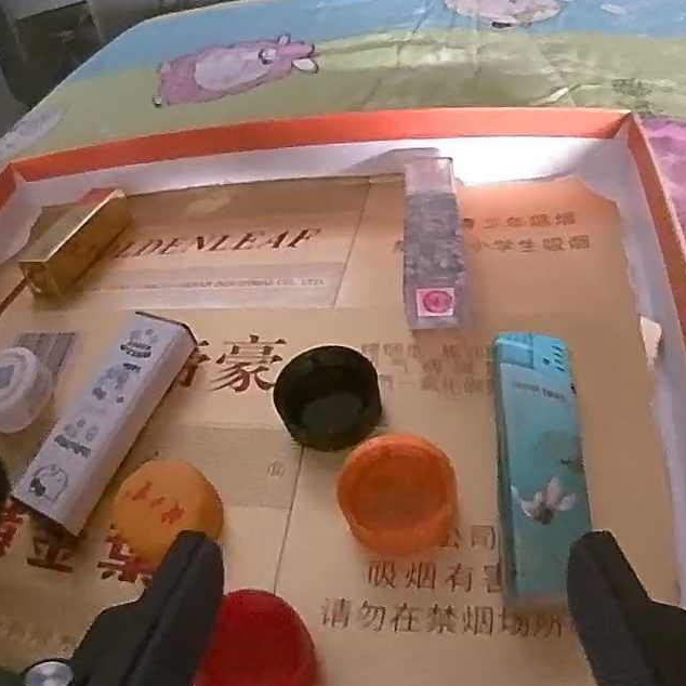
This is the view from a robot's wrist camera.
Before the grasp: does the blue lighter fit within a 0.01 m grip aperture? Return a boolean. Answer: False
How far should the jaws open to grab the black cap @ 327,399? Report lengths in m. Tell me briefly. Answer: Roughly 0.03 m.
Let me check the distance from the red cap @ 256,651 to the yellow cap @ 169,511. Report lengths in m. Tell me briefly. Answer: Somewhere around 0.05 m.
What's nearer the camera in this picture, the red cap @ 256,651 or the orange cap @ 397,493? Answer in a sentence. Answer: The closer one is the red cap.
